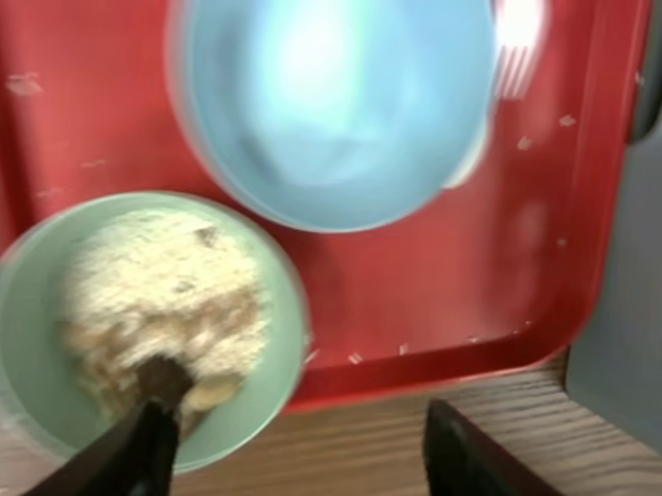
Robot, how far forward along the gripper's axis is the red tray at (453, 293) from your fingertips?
15.2 cm
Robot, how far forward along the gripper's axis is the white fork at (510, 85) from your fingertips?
17.1 cm
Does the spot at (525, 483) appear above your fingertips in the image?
No
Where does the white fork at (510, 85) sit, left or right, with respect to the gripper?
Right
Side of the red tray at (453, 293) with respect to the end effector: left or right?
Right
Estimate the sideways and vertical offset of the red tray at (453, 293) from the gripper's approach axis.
Right: 8.5 cm, then down: 5.8 cm
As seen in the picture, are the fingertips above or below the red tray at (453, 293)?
Below
